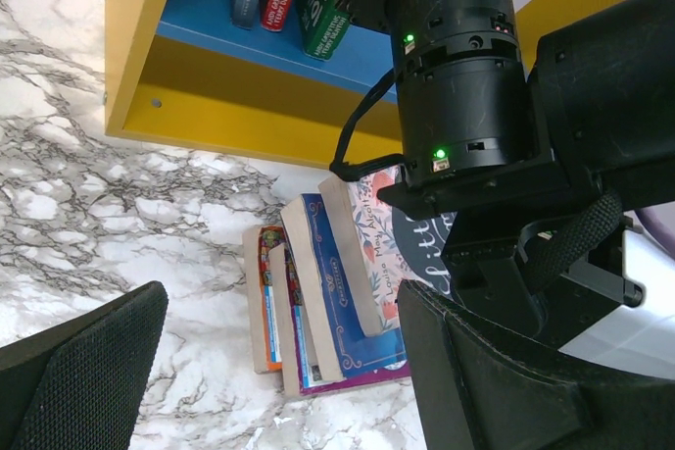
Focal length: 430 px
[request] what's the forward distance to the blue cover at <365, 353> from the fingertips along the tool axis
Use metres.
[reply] 0.058 metres in the pointing direction.
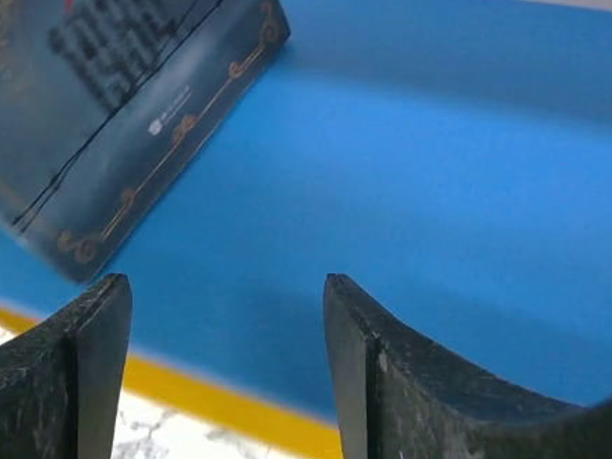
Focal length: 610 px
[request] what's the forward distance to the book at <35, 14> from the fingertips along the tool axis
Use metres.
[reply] 0.086 metres in the pointing direction.
